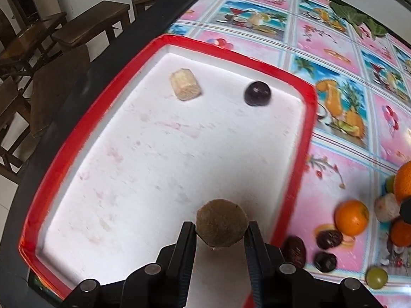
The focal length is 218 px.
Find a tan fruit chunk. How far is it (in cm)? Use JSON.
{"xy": [185, 85], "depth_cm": 20.4}
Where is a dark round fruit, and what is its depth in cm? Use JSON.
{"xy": [257, 94], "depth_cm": 21.6}
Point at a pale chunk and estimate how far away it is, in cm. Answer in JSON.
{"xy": [385, 208], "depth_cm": 18.9}
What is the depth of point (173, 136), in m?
0.209
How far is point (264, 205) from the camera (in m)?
0.194
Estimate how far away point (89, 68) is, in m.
0.239
